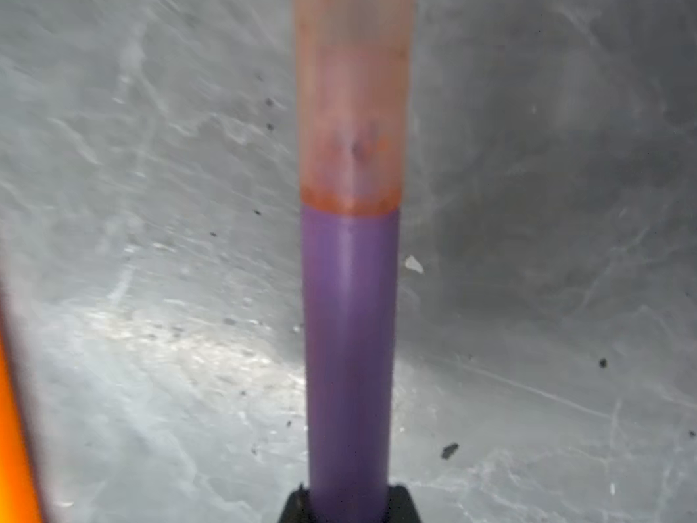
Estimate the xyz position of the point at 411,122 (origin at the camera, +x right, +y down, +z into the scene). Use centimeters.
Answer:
(1.8, -3.7, 12.5)

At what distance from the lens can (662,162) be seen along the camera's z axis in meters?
0.128

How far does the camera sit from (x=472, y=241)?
13.2 centimetres

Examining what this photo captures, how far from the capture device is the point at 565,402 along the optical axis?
14.3cm

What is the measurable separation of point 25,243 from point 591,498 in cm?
19.6

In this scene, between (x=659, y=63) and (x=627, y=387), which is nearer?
(x=659, y=63)

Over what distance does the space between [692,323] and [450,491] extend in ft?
0.298

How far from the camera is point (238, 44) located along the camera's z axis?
0.394 feet

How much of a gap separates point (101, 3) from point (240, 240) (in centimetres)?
7.0

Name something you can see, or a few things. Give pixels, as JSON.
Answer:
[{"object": "purple pen", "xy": [350, 356]}, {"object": "pale orange-red cap", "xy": [350, 49]}]

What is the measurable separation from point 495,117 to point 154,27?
0.316 feet

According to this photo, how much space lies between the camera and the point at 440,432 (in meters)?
0.145

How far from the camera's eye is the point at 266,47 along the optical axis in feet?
0.395

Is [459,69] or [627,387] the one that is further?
[627,387]

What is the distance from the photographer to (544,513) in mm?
152

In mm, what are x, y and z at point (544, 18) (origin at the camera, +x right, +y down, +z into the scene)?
(53, -61, 120)

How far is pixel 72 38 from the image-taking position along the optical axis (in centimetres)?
11.9
